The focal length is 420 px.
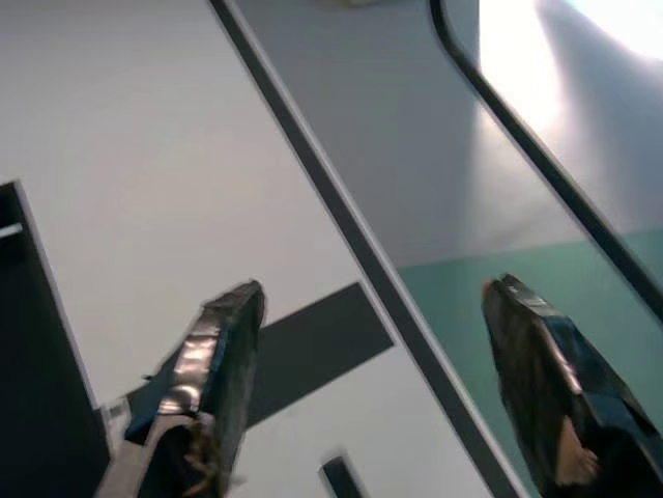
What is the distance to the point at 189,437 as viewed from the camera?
2.55 inches

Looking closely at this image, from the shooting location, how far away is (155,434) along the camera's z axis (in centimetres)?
6.3
